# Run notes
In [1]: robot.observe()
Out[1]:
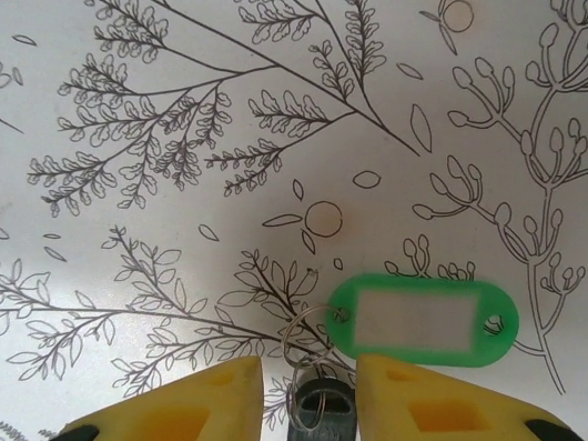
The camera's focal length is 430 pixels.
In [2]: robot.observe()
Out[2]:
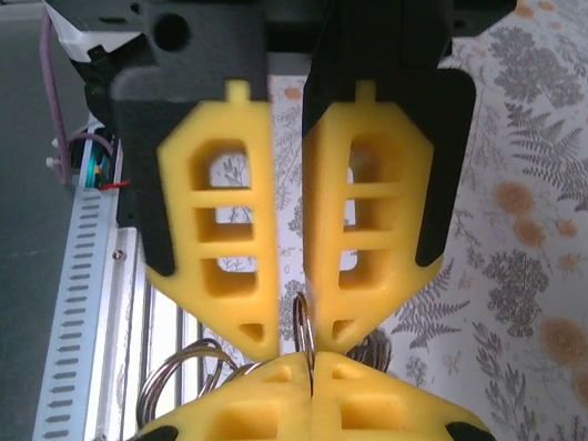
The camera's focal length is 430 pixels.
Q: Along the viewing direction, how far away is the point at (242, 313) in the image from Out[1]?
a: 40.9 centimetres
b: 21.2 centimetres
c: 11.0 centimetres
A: c
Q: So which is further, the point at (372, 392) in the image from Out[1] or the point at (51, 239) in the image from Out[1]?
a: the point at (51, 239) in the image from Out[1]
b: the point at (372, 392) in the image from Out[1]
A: a
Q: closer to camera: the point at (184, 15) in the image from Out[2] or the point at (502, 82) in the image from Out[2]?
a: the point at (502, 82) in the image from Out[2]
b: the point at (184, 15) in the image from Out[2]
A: b
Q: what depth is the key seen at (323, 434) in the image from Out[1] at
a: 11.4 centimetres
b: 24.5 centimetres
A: a
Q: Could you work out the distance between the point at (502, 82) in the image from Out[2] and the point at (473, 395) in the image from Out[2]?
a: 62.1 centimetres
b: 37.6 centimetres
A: b
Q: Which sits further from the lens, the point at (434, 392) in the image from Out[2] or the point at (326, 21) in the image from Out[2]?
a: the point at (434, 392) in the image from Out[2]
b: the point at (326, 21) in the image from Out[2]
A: a
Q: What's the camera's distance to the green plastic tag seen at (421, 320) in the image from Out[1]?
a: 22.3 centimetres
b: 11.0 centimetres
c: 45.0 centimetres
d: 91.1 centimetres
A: b
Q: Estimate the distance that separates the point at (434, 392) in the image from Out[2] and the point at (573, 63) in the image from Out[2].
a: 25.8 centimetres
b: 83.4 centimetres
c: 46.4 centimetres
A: c
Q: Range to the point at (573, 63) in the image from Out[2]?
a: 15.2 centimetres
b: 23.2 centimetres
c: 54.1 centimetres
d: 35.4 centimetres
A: c
